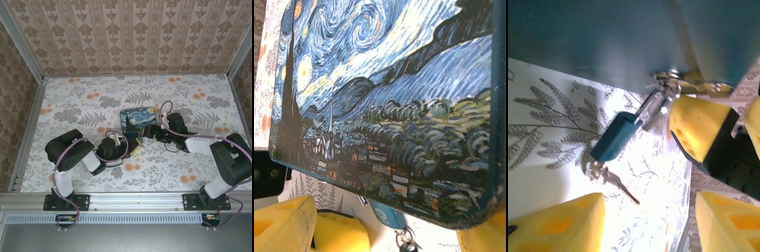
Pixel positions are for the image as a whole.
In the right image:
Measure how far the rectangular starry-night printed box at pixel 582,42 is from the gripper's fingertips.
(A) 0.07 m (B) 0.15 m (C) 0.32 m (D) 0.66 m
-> A
